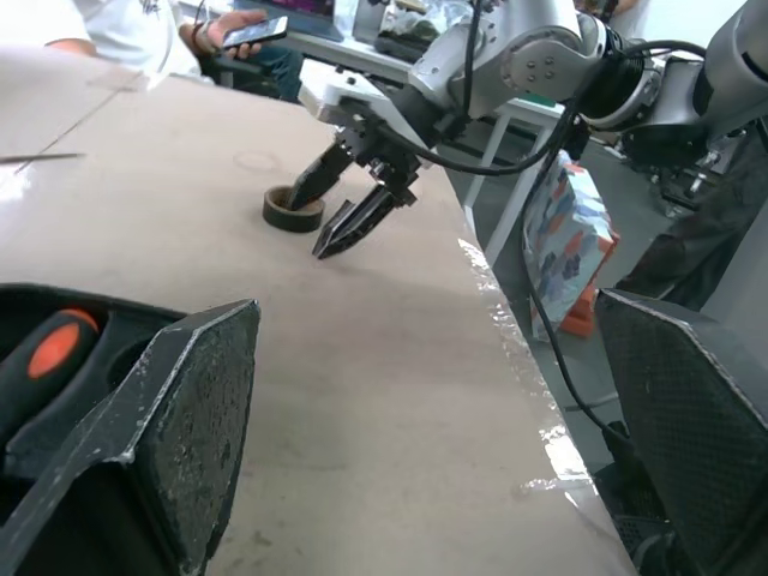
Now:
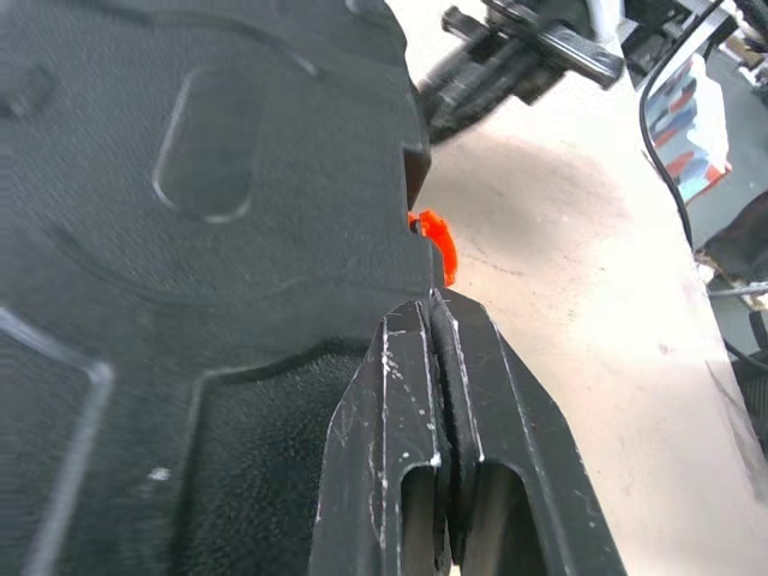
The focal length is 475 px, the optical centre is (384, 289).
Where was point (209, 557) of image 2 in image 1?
out of view
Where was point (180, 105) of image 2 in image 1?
out of view
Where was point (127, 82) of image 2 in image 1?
out of view
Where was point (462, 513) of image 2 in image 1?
on the gripper
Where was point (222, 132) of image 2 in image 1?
out of view
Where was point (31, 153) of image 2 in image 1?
out of view
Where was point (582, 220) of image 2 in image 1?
[418, 376]
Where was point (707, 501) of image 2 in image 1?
out of view
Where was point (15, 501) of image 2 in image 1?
out of view
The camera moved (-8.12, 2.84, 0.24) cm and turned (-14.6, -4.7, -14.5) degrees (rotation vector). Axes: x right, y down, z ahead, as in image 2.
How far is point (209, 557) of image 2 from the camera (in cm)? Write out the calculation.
Same point in image 1: out of view, so can't triangulate
Estimated depth ≈ 7.5 cm
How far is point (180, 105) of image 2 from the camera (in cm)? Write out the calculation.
Same point in image 1: out of view, so can't triangulate
Estimated depth ≈ 11.7 cm
